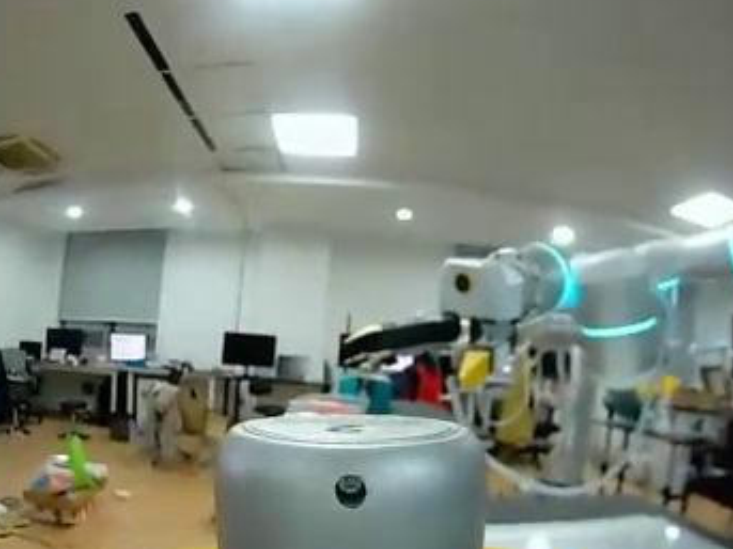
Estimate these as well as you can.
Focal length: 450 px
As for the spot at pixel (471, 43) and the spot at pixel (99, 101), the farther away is the spot at pixel (99, 101).
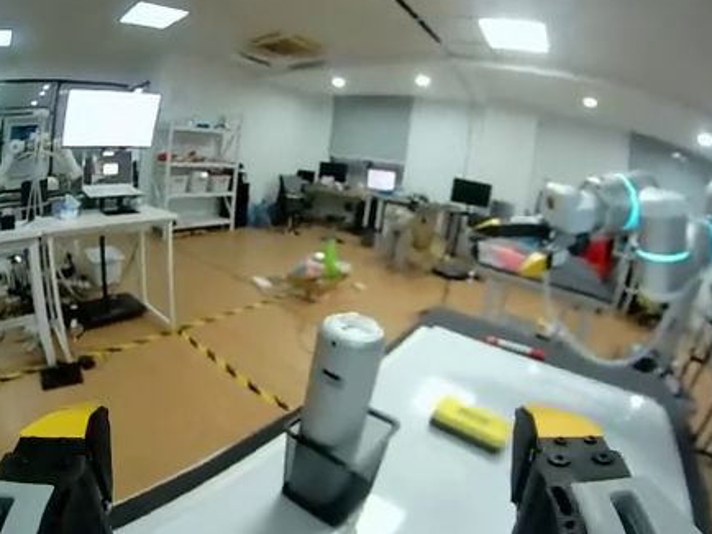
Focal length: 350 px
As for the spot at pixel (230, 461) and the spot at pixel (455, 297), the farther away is the spot at pixel (455, 297).
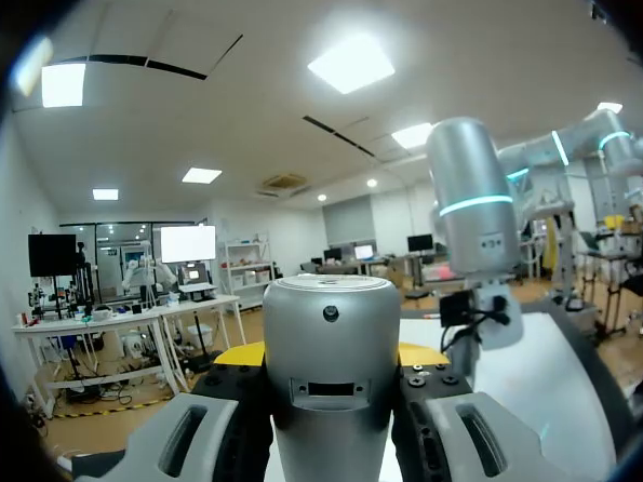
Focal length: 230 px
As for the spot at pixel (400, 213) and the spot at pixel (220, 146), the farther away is the spot at pixel (400, 213).
